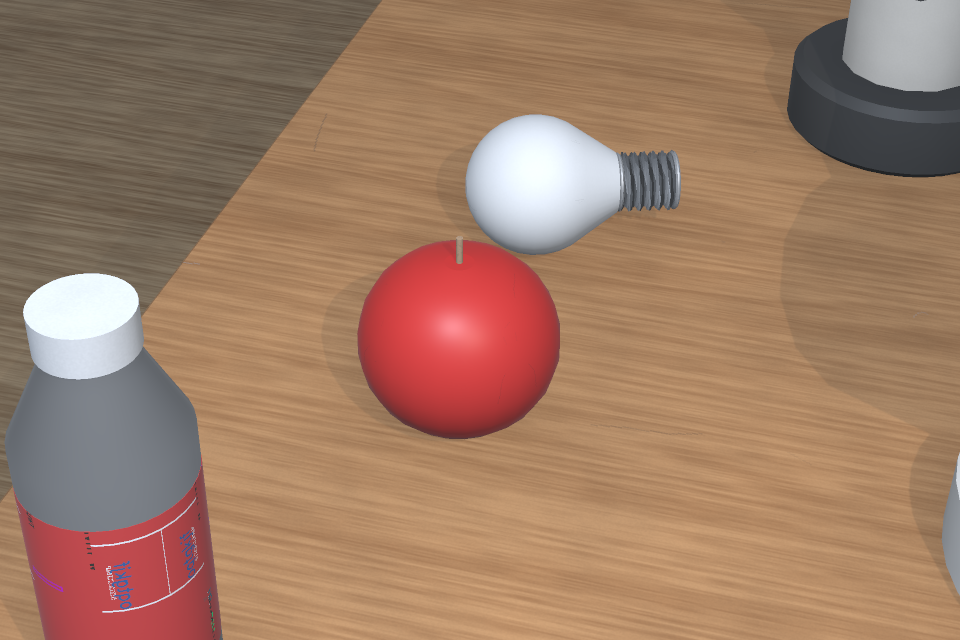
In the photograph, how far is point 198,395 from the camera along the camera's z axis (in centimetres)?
62.8

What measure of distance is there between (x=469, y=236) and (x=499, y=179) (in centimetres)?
5.3

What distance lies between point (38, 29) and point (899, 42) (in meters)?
2.070

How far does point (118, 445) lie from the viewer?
17.29 inches

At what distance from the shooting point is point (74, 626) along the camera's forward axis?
18.61 inches

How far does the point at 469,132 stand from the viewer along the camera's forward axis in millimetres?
792

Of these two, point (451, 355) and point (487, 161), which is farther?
point (487, 161)

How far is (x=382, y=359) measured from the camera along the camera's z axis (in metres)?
0.578

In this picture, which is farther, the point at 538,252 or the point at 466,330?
the point at 538,252

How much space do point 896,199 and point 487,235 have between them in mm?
194

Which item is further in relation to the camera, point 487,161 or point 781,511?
point 487,161

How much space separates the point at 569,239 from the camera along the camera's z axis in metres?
0.687

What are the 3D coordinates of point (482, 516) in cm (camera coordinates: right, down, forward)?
(0.1, 6.9, 57.6)

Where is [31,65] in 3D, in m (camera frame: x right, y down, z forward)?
(-0.680, -0.386, 2.491)

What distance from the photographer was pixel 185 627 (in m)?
0.484

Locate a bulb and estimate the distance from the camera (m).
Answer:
(559, 183), 0.669 m

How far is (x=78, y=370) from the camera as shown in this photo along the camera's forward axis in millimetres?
429

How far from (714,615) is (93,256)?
165.2 centimetres
